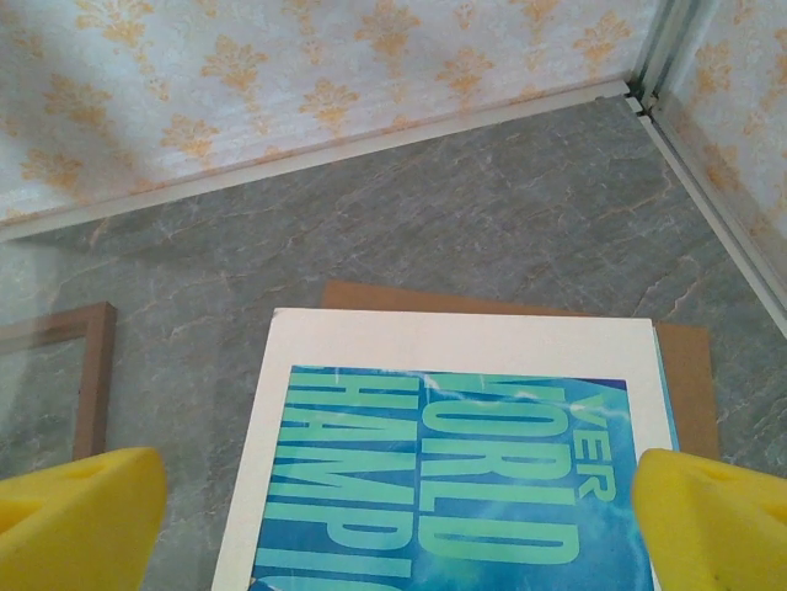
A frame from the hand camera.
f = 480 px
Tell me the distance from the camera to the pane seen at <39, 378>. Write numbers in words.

four hundred seven millimetres

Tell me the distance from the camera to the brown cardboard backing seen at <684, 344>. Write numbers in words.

three hundred sixty-two millimetres

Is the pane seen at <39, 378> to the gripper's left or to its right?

left

